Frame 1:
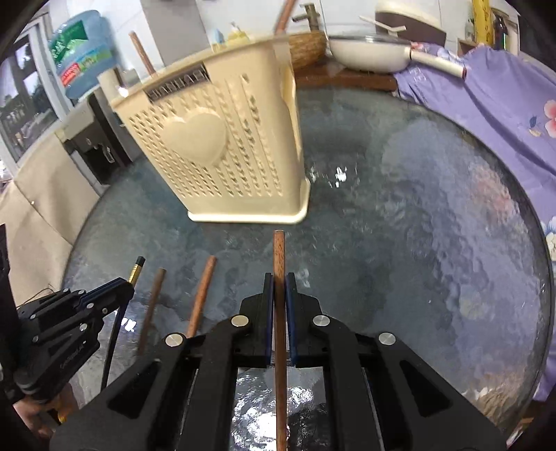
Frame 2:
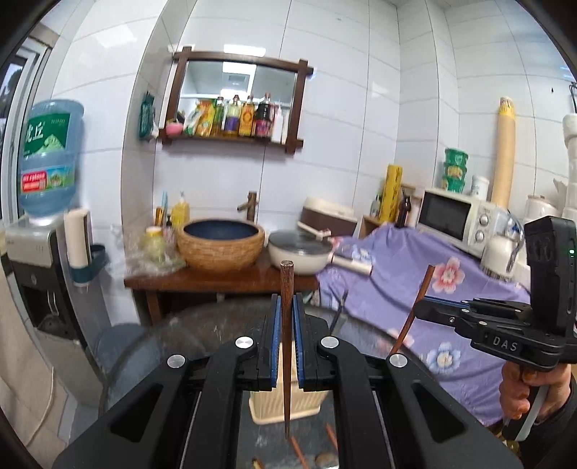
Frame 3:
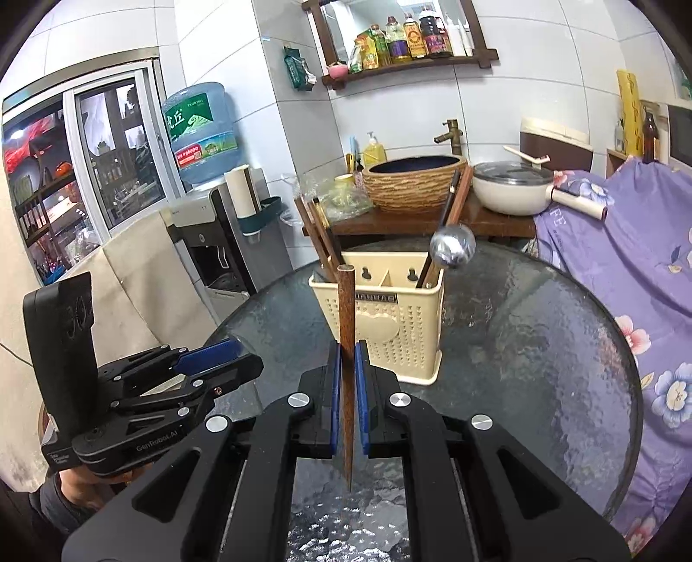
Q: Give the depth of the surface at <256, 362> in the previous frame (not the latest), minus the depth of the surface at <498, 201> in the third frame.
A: -580 mm
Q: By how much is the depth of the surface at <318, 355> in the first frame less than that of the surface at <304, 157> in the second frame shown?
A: 1118 mm
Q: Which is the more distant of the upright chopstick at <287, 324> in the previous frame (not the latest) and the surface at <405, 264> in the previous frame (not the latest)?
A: the surface at <405, 264> in the previous frame (not the latest)
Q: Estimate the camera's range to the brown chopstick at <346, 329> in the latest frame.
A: 121 mm
